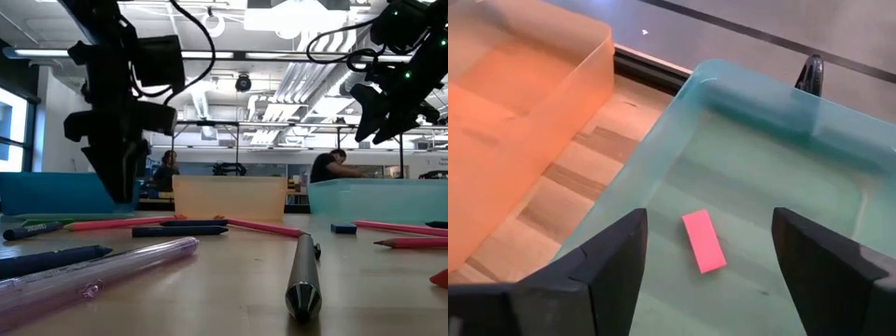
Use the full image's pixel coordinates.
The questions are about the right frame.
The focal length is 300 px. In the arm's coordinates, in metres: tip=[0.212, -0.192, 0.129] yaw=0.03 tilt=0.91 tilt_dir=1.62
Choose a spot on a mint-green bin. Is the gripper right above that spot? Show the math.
Mint-green bin: at (790, 160)
Where the gripper would land: (701, 291)
Offset right in the picture: about 0.088 m
Offset up in the picture: about 0.117 m
Picture right, in the arm's axes = (cos(yaw), sin(yaw)) = (cos(0.03), sin(0.03)) = (1.000, 0.030)
Picture up, in the arm's axes = (-sin(yaw), cos(yaw)) = (-0.030, 1.000)
Move = offset right * picture right + offset up * picture up = 0.088 * (1.000, 0.030) + 0.117 * (-0.030, 1.000) = (0.084, 0.120) m
New position = tip + move = (0.212, -0.192) + (0.084, 0.120) = (0.296, -0.072) m
Distance to move = sqrt(0.084^2 + 0.120^2) = 0.146 m
Lined up (within 0.02 m)? 0.146 >= 0.02, so no
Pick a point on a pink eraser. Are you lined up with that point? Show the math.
Pink eraser: at (702, 240)
Where the gripper would land: (701, 291)
Offset right in the picture: about 0.001 m
Offset up in the picture: about 0.037 m
Picture right, in the arm's axes = (cos(yaw), sin(yaw)) = (cos(0.03), sin(0.03)) = (1.000, 0.030)
Picture up, in the arm's axes = (-sin(yaw), cos(yaw)) = (-0.030, 1.000)
Move = offset right * picture right + offset up * picture up = 0.001 * (1.000, 0.030) + 0.037 * (-0.030, 1.000) = (0.000, 0.037) m
New position = tip + move = (0.212, -0.192) + (0.000, 0.037) = (0.212, -0.155) m
Distance to move = sqrt(0.000^2 + 0.037^2) = 0.037 m
Lined up (within 0.02 m)? 0.037 >= 0.02, so no
